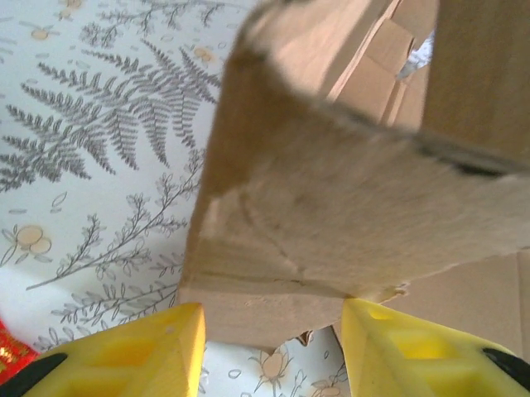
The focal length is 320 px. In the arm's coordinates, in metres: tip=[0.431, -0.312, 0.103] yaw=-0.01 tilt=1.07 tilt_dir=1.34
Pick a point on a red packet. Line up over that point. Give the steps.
Red packet: at (15, 355)
Where the gripper would land: (214, 354)
Offset right in the picture ~ -0.080 m
Offset up in the picture ~ -0.005 m
Picture right, in the arm's axes = (cos(yaw), sin(yaw)) = (cos(-0.01), sin(-0.01)) = (1.000, -0.010)
Picture up, in the arm's axes = (-sin(yaw), cos(yaw)) = (0.010, 1.000)
Move = offset right * picture right + offset up * picture up = -0.080 * (1.000, -0.010) + (-0.005) * (0.010, 1.000) = (-0.080, -0.004) m
Goal = tip + move = (0.431, -0.312) + (-0.080, -0.004) = (0.351, -0.316) m
Distance to move = sqrt((-0.080)**2 + (-0.004)**2) = 0.080 m
Lined up before moving (within 0.02 m)? 0.080 >= 0.02, so no
